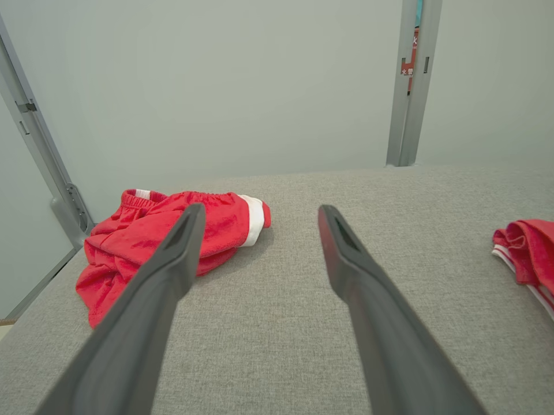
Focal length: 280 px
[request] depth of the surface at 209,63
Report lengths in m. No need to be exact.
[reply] Close to 0.66 meters.
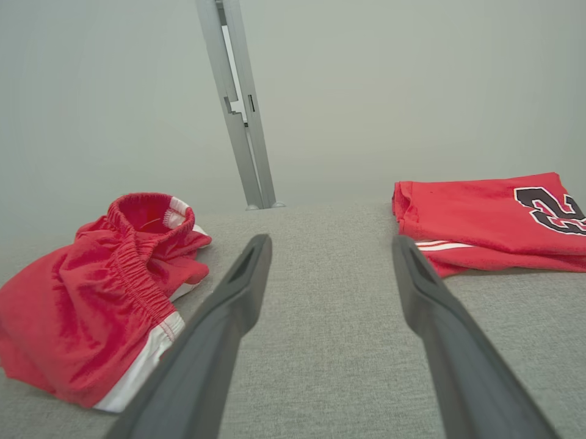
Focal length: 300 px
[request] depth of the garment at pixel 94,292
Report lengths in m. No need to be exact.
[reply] Close to 0.23 meters.
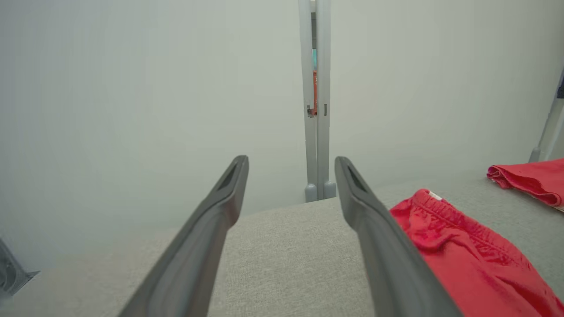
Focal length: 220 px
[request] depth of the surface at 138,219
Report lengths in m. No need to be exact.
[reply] Close to 0.65 meters.
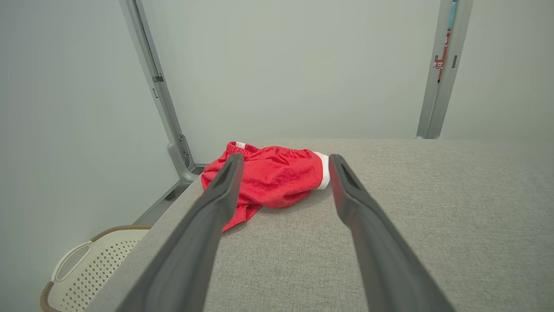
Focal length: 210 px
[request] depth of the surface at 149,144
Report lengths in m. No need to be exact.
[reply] Close to 0.76 meters.
